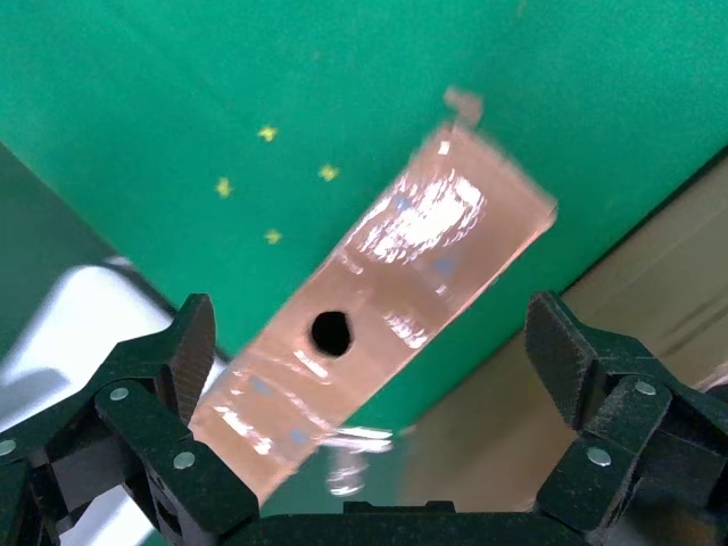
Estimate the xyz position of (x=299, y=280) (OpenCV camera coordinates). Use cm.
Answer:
(-5.7, 0.7, 43.5)

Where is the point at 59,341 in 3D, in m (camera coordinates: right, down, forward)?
(-0.325, 0.073, 0.510)

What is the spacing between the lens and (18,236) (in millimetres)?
482

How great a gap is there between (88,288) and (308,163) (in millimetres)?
266

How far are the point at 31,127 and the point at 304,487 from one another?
1.430 feet

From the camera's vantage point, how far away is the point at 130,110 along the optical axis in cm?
41.9

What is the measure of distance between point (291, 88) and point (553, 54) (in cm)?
19.2

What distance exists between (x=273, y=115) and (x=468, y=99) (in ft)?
0.498

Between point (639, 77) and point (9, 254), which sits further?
point (9, 254)

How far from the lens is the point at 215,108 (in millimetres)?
404

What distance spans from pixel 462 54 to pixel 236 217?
8.80 inches

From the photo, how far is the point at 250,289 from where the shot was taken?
1.468 ft

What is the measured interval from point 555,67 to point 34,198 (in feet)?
1.552

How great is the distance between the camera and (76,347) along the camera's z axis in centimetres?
50.7

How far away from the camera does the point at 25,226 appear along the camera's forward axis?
47.7cm

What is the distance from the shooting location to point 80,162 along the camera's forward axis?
0.443 meters

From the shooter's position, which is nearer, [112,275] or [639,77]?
[639,77]

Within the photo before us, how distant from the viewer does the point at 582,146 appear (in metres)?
0.365

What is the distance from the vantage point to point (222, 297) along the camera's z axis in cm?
45.5

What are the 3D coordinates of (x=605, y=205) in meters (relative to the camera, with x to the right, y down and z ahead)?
(0.178, -0.050, 0.375)
